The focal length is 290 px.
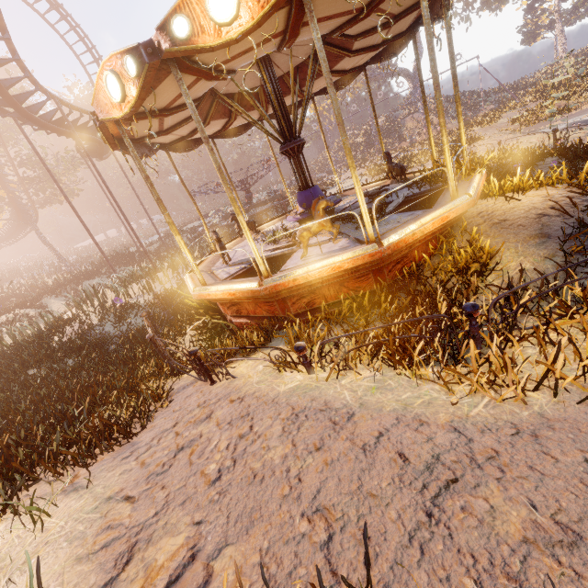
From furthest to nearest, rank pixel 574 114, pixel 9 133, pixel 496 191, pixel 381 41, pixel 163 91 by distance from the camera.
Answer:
pixel 9 133, pixel 574 114, pixel 381 41, pixel 496 191, pixel 163 91

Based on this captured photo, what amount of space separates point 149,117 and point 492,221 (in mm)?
6015

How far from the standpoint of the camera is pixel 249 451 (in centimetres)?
271

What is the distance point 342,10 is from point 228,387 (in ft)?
19.8

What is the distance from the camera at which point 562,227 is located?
4.55 meters

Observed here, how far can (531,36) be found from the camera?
2041 inches

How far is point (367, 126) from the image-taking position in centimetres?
4862

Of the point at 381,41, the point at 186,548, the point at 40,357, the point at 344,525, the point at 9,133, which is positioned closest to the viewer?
the point at 344,525

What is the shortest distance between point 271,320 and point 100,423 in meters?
3.27

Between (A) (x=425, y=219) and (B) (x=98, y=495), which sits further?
(A) (x=425, y=219)

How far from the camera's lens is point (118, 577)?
6.63ft

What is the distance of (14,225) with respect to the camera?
34062 mm

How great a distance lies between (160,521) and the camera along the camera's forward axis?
2.36 metres

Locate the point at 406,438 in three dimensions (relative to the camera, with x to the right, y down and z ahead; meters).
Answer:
(0.87, 1.12, 2.28)

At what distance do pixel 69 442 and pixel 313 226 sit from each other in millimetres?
4810

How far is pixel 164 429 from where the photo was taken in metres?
3.91

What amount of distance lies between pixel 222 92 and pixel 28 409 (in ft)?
27.6

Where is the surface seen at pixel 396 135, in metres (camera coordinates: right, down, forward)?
(14.77, -22.84, 42.38)

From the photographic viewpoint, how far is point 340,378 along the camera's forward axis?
141 inches

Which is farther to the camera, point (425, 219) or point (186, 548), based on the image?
point (425, 219)

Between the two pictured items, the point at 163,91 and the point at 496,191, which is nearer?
the point at 163,91

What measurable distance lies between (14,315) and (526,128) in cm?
3504

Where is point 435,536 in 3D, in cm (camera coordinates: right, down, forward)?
(78, 134, 162)
